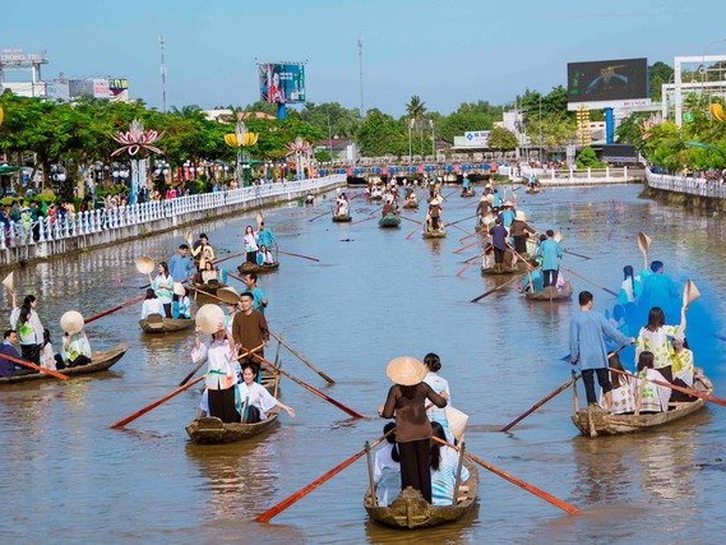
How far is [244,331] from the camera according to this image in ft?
60.8

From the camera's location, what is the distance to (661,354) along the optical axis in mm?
17070

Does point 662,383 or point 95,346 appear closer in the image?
point 662,383

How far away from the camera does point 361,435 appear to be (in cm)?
1797

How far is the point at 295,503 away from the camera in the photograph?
1474cm

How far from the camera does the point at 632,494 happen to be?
14.4 meters

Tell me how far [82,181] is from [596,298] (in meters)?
49.6

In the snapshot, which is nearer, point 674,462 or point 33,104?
point 674,462

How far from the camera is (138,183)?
7182 cm

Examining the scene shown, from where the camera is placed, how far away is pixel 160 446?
58.1 ft

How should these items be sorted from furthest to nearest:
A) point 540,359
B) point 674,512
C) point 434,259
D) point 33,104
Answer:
1. point 33,104
2. point 434,259
3. point 540,359
4. point 674,512

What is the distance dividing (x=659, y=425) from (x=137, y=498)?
21.5 feet

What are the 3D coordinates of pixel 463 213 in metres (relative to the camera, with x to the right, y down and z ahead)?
(5.62, -3.27, 74.69)

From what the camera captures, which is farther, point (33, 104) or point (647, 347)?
point (33, 104)

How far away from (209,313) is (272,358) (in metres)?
8.28

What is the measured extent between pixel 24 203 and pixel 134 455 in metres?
42.1

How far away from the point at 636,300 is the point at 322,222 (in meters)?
49.5

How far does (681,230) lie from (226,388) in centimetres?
3982

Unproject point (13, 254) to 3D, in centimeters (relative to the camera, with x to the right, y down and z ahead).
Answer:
(-1146, -59, 4376)

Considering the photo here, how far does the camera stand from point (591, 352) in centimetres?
1651

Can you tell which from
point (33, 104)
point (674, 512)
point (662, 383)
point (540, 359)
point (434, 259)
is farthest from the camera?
point (33, 104)

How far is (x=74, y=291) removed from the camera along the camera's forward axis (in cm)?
3736

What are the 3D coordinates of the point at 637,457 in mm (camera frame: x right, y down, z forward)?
(3230, 2178, 15791)
